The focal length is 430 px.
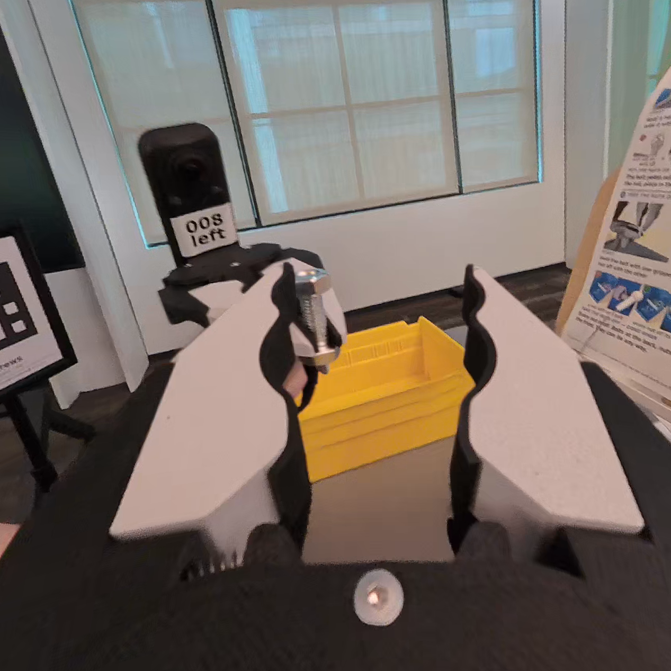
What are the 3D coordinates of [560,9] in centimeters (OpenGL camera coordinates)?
(164.4, 238.2, -274.3)

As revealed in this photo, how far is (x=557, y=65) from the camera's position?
2881mm

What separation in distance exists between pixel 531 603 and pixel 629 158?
515 mm

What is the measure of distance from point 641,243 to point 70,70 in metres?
3.019

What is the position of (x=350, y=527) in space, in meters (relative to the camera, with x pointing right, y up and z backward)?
(0.022, -0.209, -0.493)

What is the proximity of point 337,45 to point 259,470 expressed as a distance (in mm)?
3239

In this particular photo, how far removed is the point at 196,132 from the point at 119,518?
0.244 metres

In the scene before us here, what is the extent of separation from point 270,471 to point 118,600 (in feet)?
0.078

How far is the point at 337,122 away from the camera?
2836 millimetres

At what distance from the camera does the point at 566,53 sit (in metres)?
2.839

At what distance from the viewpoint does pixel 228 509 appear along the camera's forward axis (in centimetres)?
6.9

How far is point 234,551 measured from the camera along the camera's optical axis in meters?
0.072

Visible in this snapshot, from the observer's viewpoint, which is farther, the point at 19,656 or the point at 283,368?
the point at 283,368

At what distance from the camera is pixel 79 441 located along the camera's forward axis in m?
2.238

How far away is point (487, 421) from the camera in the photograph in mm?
76

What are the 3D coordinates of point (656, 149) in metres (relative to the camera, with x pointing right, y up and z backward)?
(0.324, 0.188, -0.379)

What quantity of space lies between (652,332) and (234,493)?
1.441 feet

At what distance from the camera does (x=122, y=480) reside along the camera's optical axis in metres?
0.074

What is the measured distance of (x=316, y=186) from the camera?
295.4cm
